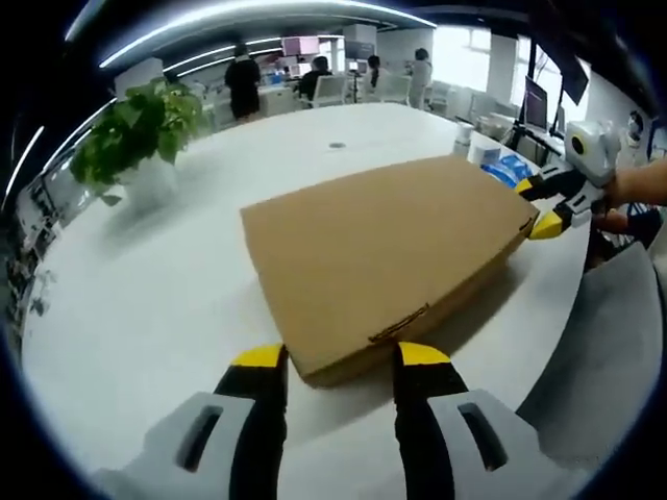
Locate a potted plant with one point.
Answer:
(136, 135)

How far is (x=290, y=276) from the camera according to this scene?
0.128 m

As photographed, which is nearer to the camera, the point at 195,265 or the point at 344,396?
the point at 344,396

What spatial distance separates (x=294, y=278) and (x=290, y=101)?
124.91 inches

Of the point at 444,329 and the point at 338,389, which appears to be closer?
the point at 338,389

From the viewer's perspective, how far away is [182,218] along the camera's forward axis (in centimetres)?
33.8

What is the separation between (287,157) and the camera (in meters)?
0.483

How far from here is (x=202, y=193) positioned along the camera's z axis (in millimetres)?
395

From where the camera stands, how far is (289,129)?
2.186 feet

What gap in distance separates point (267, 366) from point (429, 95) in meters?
5.083

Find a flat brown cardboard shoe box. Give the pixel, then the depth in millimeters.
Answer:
(386, 260), 136 millimeters

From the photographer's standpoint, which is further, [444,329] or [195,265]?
[195,265]

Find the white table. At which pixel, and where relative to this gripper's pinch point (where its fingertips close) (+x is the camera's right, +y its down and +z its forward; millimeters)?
[156,302], offset (-246, 23, 87)

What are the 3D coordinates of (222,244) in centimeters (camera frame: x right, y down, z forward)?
(-17.2, -0.5, 28.5)

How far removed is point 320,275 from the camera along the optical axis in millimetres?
128

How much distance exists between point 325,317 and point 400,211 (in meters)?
0.103

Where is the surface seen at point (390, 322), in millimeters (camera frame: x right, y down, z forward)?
(25, 38, 108)

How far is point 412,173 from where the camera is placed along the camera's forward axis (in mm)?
213

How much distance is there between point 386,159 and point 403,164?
251 millimetres

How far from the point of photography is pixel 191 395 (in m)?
0.141
